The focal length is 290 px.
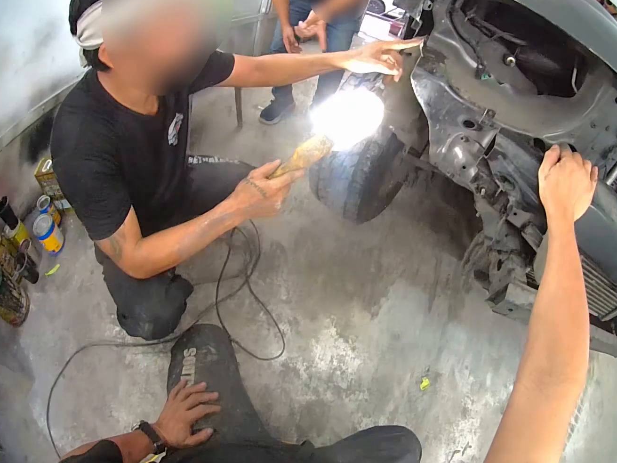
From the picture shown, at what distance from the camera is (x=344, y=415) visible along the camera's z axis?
73.1 cm

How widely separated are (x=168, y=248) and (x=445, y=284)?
105.1cm

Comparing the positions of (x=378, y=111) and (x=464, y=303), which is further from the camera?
(x=464, y=303)

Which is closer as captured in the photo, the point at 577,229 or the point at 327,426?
the point at 577,229

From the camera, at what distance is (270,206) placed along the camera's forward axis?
522 millimetres

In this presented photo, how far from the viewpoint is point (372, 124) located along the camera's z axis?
2.381 ft

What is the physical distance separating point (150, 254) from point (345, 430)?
700 mm

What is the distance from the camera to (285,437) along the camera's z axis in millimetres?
664

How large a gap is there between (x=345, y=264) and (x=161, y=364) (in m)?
0.737

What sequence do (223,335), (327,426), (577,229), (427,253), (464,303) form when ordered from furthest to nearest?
(427,253) → (464,303) → (327,426) → (223,335) → (577,229)

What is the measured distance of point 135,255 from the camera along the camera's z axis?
0.466 metres

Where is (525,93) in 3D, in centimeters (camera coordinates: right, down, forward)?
(46.4, -30.2, 44.2)

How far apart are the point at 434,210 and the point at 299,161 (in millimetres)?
1032

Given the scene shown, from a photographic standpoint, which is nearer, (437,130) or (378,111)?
(437,130)

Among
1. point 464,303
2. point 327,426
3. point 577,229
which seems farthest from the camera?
point 464,303

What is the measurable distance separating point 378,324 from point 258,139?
3.372ft

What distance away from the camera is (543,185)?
30.9cm

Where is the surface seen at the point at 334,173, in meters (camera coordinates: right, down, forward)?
(0.077, -0.173, 0.855)

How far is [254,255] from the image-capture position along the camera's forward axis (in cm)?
100.4

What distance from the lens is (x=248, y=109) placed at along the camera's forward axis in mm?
1609

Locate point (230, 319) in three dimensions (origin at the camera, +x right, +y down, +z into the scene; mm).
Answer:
(-252, 277, 862)

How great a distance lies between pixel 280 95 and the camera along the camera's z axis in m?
1.530

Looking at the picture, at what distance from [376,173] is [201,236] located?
0.547 meters
